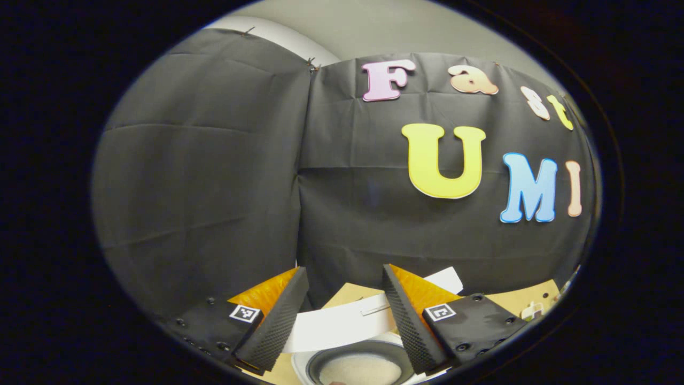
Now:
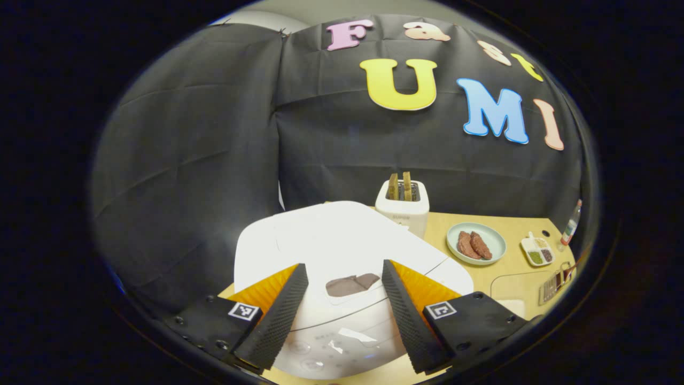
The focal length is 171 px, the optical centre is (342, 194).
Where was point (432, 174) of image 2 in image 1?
[458, 263]
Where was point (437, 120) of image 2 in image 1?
[475, 208]
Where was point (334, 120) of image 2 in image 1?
[366, 199]
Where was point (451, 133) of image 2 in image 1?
[486, 223]
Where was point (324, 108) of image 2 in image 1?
[355, 184]
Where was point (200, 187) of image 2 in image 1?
[210, 257]
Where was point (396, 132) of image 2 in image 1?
[431, 221]
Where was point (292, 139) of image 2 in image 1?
[315, 211]
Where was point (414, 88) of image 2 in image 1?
[460, 169]
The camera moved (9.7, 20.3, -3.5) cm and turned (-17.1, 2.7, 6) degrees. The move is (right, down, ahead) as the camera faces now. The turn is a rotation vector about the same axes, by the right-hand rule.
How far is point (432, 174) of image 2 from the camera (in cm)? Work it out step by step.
Match in image 1: (458, 263)
Lens distortion: too large to triangulate
Depth ≈ 66.2 cm
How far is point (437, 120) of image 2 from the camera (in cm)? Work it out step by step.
Match in image 1: (475, 208)
Lens distortion: too large to triangulate
Depth ≈ 58.4 cm
